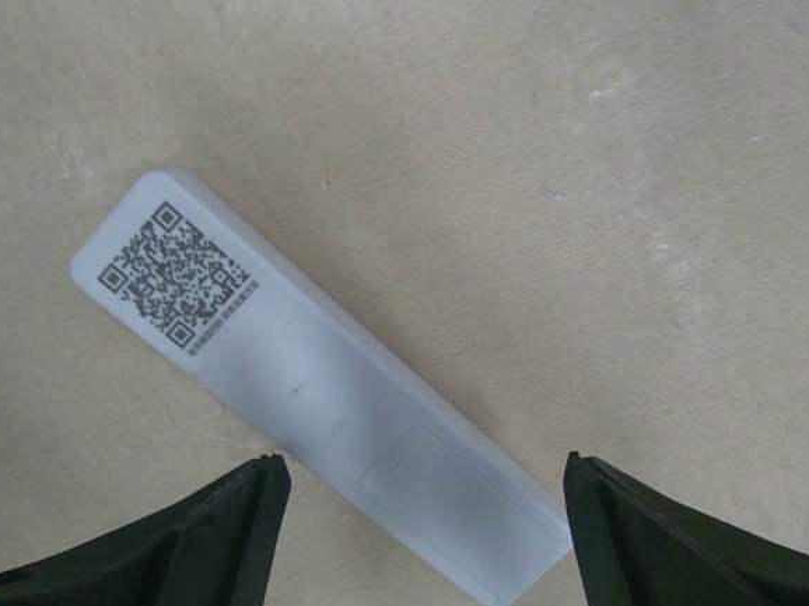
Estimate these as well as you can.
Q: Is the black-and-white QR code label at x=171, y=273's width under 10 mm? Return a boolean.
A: false
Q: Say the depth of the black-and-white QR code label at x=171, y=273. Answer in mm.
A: Maybe 141 mm.
